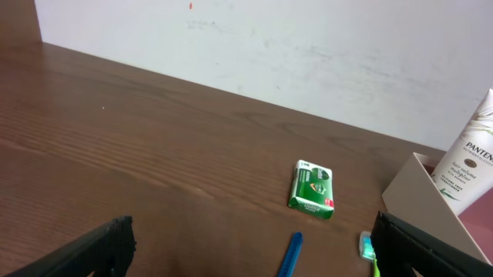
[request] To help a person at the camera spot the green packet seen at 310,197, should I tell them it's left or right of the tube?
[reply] Left.
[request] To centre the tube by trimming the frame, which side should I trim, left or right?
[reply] Left.
